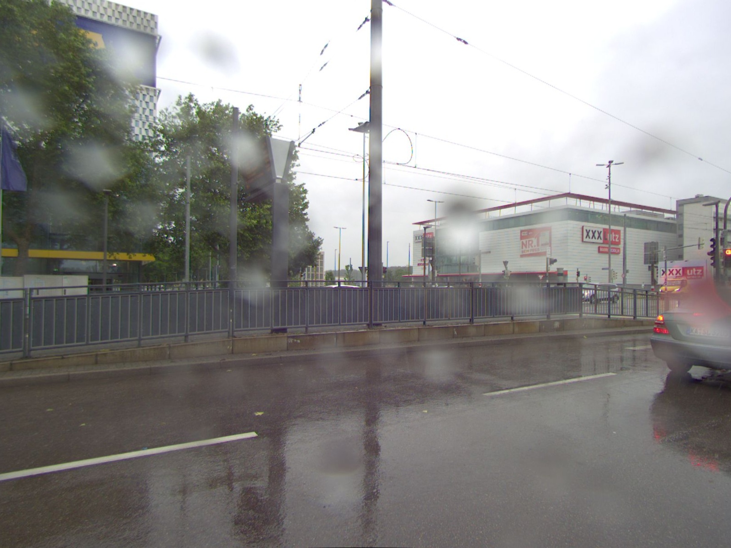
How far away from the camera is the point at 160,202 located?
119 ft

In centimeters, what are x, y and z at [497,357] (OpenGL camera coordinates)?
(322, -195, -1098)

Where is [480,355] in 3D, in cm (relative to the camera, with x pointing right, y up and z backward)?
(272, -185, -1065)

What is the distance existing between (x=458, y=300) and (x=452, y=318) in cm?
44

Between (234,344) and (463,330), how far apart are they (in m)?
5.31

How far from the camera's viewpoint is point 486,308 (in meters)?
11.1

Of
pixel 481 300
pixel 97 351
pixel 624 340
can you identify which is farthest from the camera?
pixel 481 300

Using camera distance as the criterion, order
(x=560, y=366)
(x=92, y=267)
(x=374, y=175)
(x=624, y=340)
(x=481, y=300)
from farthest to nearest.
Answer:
(x=92, y=267)
(x=560, y=366)
(x=481, y=300)
(x=374, y=175)
(x=624, y=340)

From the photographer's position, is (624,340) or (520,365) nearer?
(624,340)

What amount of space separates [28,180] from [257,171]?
3399 cm

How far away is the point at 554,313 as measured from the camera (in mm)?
12712

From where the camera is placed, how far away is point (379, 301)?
30.9ft

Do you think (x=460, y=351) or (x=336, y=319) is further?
(x=460, y=351)

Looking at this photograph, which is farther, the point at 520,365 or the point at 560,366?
the point at 560,366

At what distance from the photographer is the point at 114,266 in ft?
167

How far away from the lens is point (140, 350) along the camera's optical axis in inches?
273

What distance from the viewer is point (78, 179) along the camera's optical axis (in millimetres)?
32338

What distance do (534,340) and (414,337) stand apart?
303cm

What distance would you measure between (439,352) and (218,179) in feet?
116

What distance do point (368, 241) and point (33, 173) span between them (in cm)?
3260

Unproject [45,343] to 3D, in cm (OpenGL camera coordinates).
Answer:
(-456, -95, -638)

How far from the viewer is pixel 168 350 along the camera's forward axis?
7.14 meters

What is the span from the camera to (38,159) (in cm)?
3188
